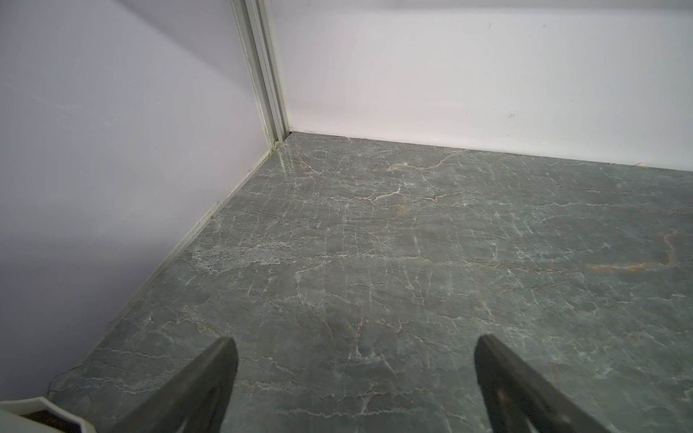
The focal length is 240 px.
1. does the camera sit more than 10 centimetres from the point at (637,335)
Yes
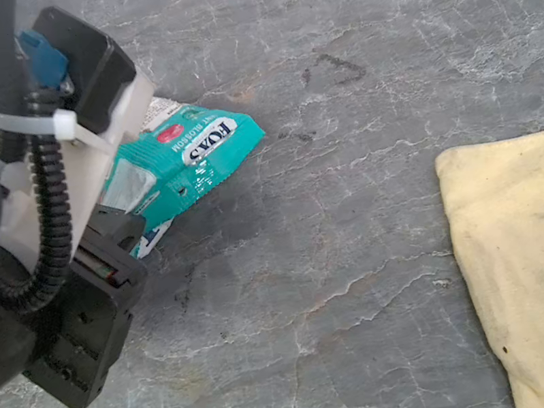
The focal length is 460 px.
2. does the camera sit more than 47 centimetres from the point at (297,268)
No
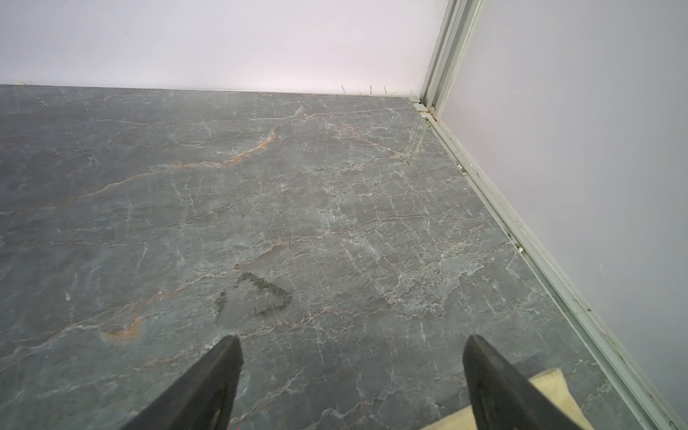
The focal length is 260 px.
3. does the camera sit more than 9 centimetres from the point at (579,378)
Yes
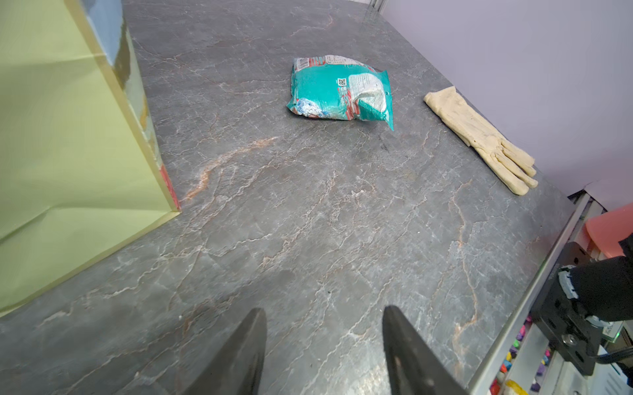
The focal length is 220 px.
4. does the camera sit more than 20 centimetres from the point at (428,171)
Yes
